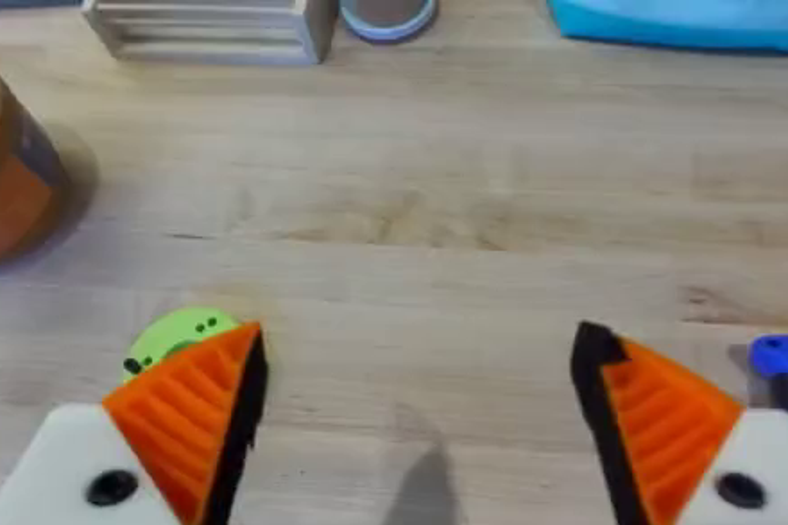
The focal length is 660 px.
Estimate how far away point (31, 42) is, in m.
0.58
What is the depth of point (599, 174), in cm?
47.2
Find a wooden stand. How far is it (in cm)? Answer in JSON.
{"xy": [265, 33], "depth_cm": 52.5}
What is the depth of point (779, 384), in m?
0.38
